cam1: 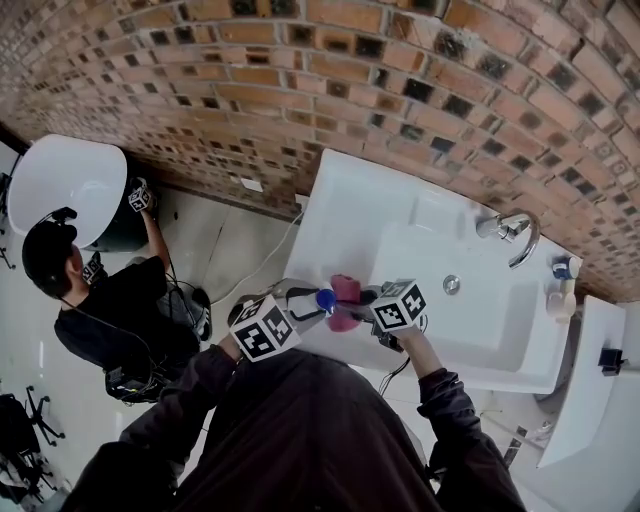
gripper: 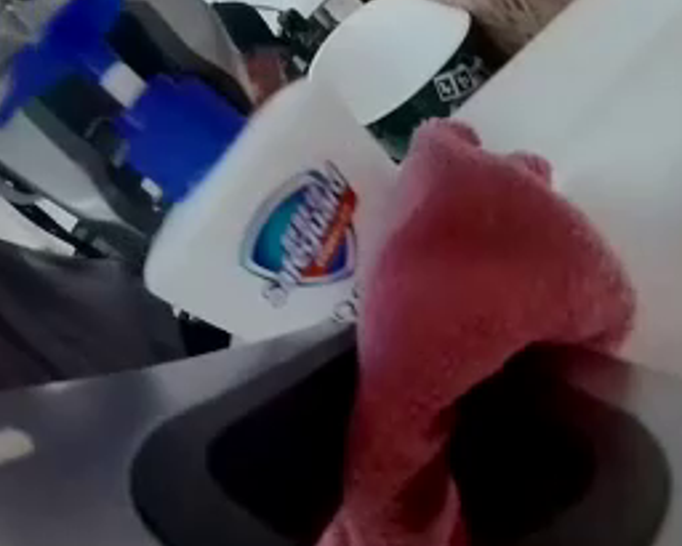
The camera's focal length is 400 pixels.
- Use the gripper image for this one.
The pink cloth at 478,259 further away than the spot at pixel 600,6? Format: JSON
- {"estimate": false}
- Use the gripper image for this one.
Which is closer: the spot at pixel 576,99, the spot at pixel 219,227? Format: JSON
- {"estimate": "spot at pixel 219,227"}
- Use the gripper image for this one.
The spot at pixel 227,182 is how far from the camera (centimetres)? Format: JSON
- {"estimate_cm": 9.6}
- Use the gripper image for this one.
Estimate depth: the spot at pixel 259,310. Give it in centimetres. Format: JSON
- {"estimate_cm": 11.9}
